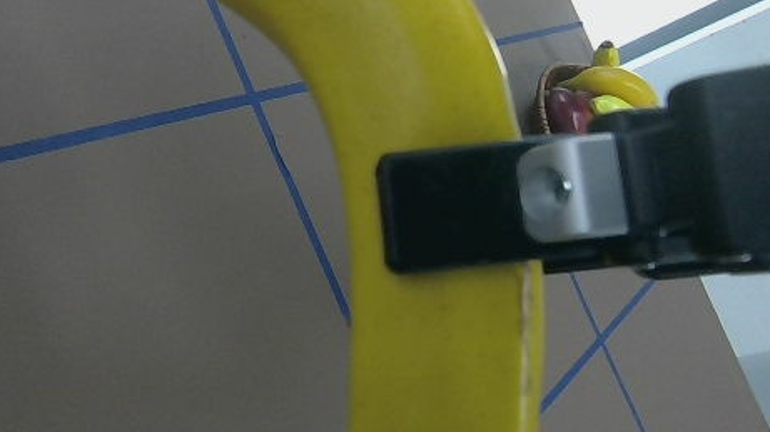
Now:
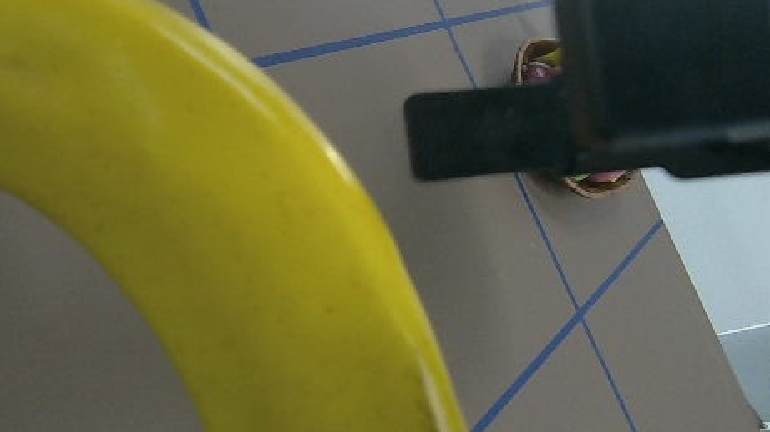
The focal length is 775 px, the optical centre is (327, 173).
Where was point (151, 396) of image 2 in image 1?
[181, 418]
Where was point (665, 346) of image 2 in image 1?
[686, 371]
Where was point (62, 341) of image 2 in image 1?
[97, 363]
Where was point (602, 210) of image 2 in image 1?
hidden
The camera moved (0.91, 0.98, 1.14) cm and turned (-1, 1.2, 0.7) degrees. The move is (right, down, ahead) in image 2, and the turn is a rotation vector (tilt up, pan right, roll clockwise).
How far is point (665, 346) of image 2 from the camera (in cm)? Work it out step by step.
In image 1: (686, 371)
Lens distortion: small
Without the rotation = (686, 371) rotated by (1, -1.2, -0.7) degrees = (667, 351)
Parallax in y = 351 − 346 = 5 px, too small to triangulate
Depth by eye ≈ 109.0 cm
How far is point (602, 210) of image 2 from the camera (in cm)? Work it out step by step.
In image 1: hidden, so can't triangulate
Depth by eye ≈ 109.2 cm
